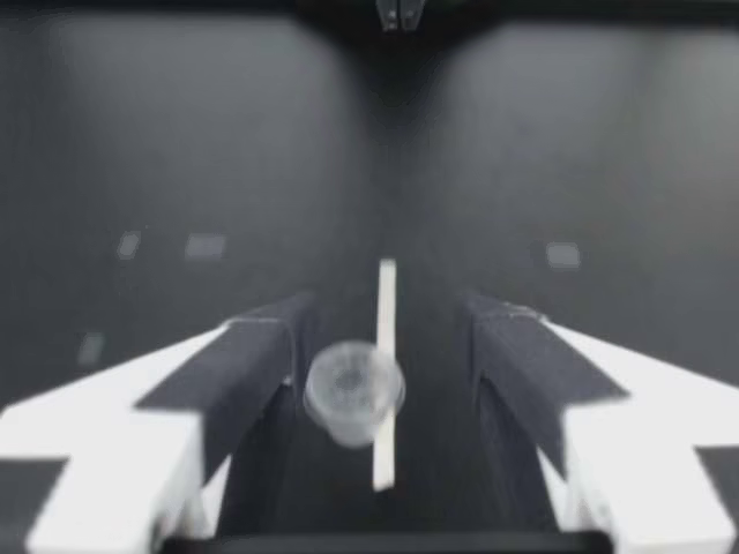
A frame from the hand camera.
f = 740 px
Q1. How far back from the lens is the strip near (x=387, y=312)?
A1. ~409 mm

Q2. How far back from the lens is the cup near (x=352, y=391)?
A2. ~346 mm

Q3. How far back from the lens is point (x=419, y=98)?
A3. ~549 mm

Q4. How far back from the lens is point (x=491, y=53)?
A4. ~595 mm

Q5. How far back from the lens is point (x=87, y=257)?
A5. ~434 mm

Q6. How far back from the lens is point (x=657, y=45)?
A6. ~606 mm

